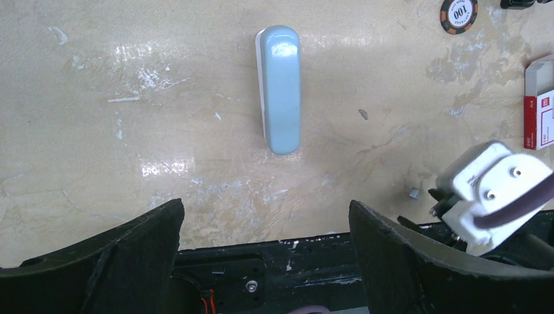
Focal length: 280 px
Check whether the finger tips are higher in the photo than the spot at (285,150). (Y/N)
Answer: N
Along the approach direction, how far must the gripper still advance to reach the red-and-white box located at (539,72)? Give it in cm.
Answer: about 19.5 cm
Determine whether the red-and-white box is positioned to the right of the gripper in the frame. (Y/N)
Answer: Y
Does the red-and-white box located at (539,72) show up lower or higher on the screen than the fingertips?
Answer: higher
